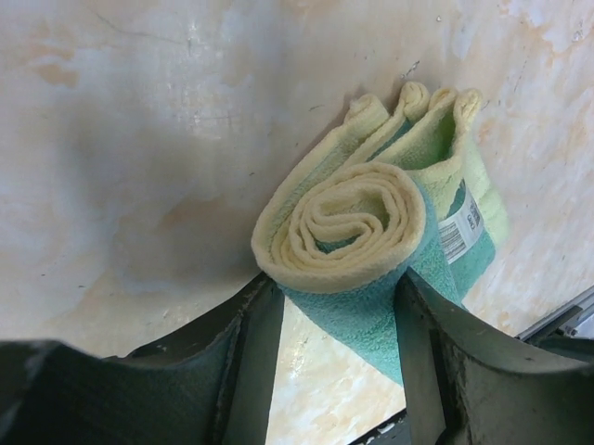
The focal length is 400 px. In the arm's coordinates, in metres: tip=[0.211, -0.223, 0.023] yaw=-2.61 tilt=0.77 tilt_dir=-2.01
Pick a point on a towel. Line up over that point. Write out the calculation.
Towel: at (364, 201)
Spot straight below the gripper: (337, 274)
Gap right in the image ≈ 0.002 m
Gap up in the image ≈ 0.033 m
Image right, in the arm's axes = (cos(yaw), sin(yaw)) = (cos(-2.61), sin(-2.61)) = (-0.862, -0.507)
Image up, in the arm's axes = (-sin(yaw), cos(yaw)) = (0.507, -0.862)
Move = gap right · image right + gap up · image up = 0.002 · (-0.862, -0.507) + 0.033 · (0.507, -0.862) = (0.015, -0.029) m
Goal = tip + move = (0.211, -0.223) + (0.015, -0.029) = (0.226, -0.252) m
Length of the move = √(0.015² + (-0.029)²) = 0.033 m
Already lined up (within 0.02 m)? 0.033 ≥ 0.02, so no
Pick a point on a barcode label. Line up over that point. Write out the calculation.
Barcode label: at (459, 226)
Spot straight below the gripper: (337, 274)
Gap right in the image ≈ 0.053 m
Gap up in the image ≈ 0.009 m
Image right, in the arm's axes = (cos(yaw), sin(yaw)) = (cos(-2.61), sin(-2.61)) = (-0.862, -0.507)
Image up, in the arm's axes = (-sin(yaw), cos(yaw)) = (0.507, -0.862)
Move = gap right · image right + gap up · image up = 0.053 · (-0.862, -0.507) + 0.009 · (0.507, -0.862) = (-0.041, -0.035) m
Goal = tip + move = (0.211, -0.223) + (-0.041, -0.035) = (0.170, -0.258) m
Length of the move = √((-0.041)² + (-0.035)²) = 0.054 m
Already lined up (within 0.02 m)? 0.054 ≥ 0.02, so no
